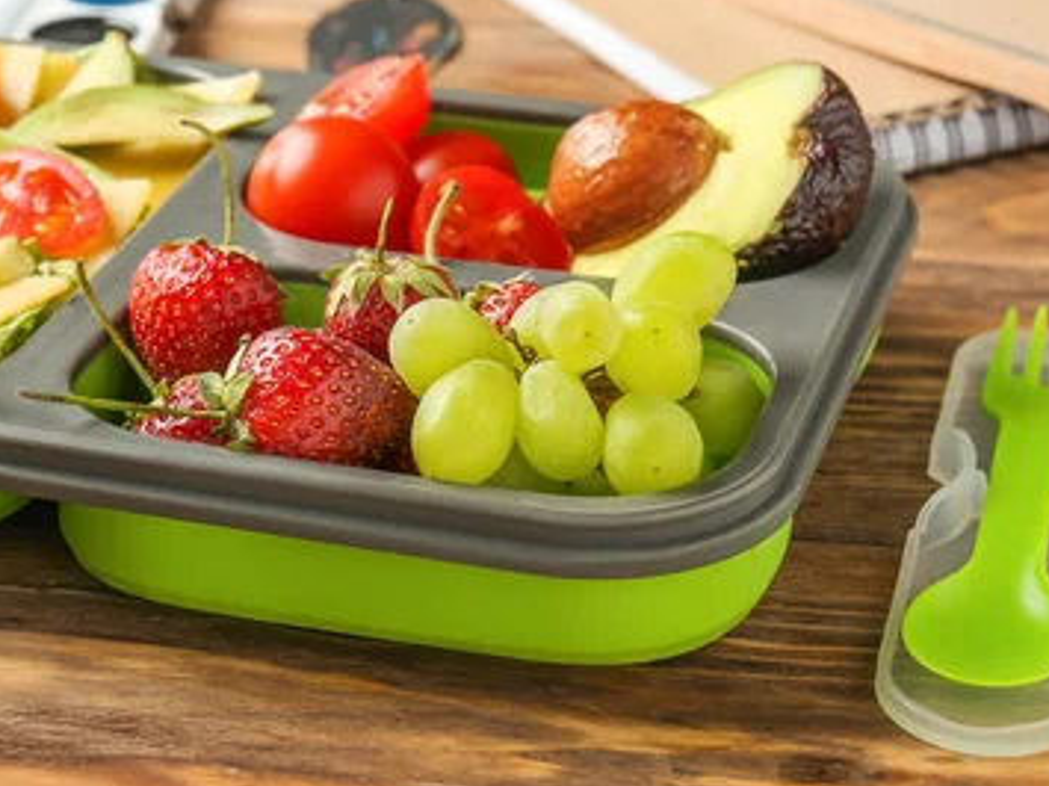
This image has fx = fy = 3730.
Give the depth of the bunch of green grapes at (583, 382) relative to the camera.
71.3cm
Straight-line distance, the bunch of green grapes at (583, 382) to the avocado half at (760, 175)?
9.4cm
